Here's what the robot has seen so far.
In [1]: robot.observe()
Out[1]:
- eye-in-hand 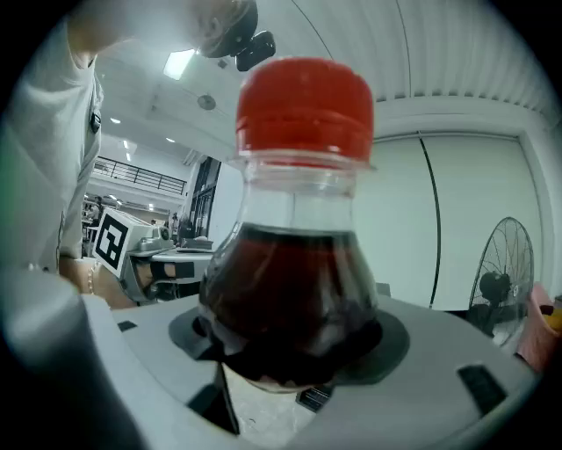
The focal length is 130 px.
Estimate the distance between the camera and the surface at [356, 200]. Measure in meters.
Around 1.3 meters
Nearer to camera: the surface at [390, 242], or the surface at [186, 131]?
The surface at [390, 242]
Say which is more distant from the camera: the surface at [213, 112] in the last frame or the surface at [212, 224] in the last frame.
The surface at [212, 224] in the last frame
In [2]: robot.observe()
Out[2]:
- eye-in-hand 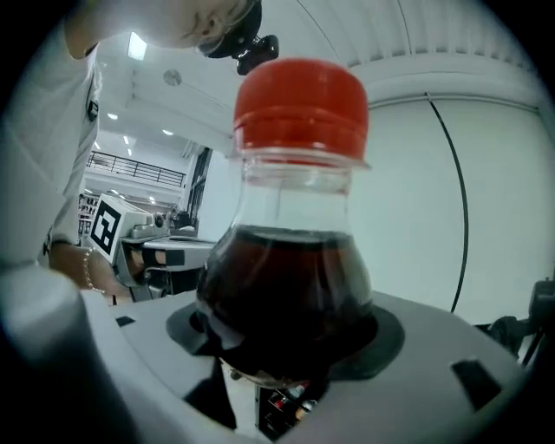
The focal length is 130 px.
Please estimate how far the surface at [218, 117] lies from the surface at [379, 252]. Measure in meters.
Around 2.5 meters
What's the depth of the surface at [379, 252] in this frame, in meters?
Around 0.8 meters
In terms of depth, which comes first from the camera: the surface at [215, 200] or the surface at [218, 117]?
The surface at [218, 117]
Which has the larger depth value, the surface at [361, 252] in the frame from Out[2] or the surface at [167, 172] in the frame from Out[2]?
The surface at [167, 172] in the frame from Out[2]
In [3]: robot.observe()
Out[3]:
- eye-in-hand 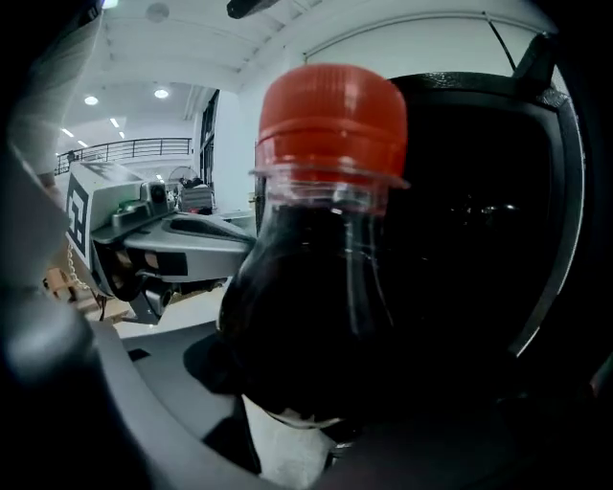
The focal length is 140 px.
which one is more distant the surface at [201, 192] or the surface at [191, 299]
The surface at [201, 192]
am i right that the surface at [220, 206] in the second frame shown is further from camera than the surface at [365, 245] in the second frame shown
Yes
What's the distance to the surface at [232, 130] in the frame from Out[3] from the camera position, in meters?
Around 1.7 meters
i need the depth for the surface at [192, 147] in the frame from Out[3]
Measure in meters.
Around 4.4 meters
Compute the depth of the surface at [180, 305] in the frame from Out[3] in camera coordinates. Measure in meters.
Around 1.1 meters
